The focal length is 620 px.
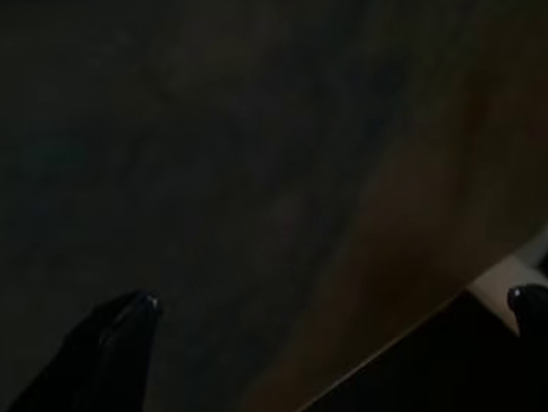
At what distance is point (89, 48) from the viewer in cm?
23.3

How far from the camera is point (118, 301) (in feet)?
0.339

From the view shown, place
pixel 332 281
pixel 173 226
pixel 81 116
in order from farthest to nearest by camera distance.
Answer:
pixel 332 281, pixel 173 226, pixel 81 116

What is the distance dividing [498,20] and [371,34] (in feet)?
0.475

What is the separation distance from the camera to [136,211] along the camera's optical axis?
0.318 m

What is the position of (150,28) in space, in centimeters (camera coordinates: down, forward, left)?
(-7.1, 24.7, 5.0)

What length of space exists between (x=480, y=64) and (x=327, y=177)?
6.19 inches

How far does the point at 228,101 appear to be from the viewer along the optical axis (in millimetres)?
309

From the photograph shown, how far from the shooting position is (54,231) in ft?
0.941

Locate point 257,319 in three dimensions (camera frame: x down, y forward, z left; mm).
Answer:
(95, 517, 14)

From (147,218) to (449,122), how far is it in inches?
11.22

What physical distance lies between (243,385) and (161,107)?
1.277 ft

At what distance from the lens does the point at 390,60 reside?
0.385 m

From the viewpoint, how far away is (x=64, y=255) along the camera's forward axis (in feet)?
0.993

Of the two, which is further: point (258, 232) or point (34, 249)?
point (258, 232)

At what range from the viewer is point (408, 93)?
431 mm

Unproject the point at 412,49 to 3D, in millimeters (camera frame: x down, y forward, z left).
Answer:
(-101, 395, -89)

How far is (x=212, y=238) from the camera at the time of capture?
387 millimetres

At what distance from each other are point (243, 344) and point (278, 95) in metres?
0.269

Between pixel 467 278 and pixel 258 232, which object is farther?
pixel 467 278

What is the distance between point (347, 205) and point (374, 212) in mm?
50

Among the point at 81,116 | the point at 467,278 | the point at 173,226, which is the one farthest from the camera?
the point at 467,278

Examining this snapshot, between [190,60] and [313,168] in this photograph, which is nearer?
[190,60]
